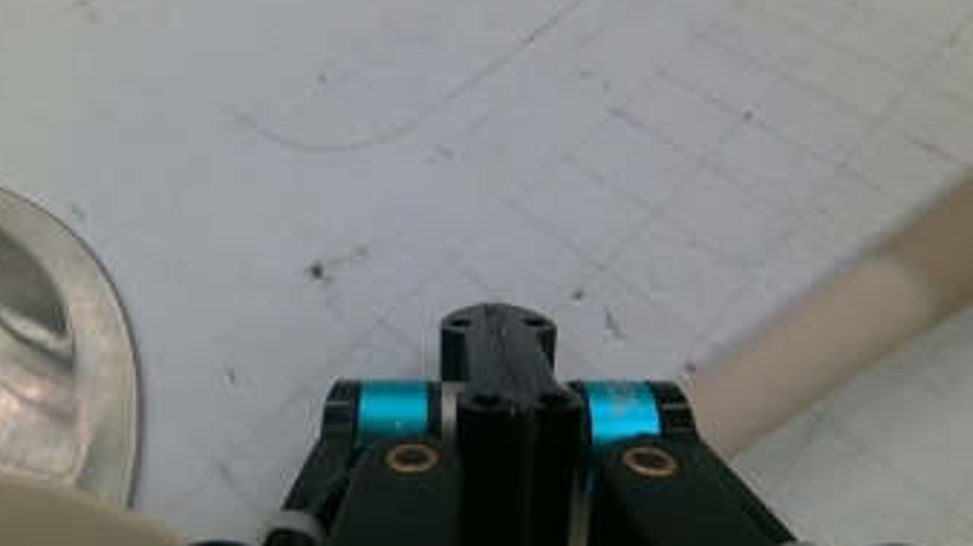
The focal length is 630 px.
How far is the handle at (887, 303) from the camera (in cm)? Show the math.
Actual span ≈ 1.8 cm
Endpoints: (857, 261), (911, 336)
Span in the image = √((911 - 857)² + (336 - 261)²) = 92 px
Distance = focal length × actual span / span in the image = 630 × 1.8 / 92 = 12.3 cm
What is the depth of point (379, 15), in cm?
16.8
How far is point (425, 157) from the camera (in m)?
0.143
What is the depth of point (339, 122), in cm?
14.9
